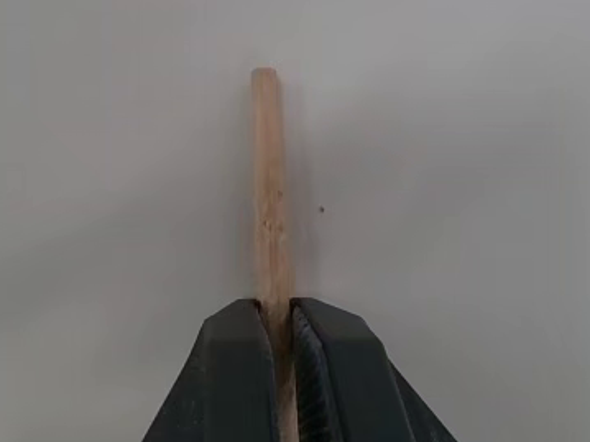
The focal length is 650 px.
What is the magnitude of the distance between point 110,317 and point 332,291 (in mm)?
36

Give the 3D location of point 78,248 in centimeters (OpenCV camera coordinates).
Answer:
(-3.5, 0.4, 10.1)

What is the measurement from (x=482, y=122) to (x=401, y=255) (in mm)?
28

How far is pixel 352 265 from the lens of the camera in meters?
0.107

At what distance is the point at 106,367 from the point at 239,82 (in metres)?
0.051

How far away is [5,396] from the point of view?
9.7cm

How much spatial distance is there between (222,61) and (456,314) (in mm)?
57

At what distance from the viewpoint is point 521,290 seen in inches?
4.50

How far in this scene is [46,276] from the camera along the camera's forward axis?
10.0 centimetres

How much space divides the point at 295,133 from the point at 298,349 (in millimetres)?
37

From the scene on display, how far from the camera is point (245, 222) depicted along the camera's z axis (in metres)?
0.105

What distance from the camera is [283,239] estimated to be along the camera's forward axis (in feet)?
0.339

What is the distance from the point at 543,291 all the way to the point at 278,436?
67 mm

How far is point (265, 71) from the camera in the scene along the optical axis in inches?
4.18

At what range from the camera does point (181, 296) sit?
0.331 ft

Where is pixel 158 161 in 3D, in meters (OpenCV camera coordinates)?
(-0.022, -0.009, 0.103)

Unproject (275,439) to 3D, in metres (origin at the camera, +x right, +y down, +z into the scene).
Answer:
(-0.002, 0.022, 0.065)

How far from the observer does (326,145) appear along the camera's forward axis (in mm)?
110
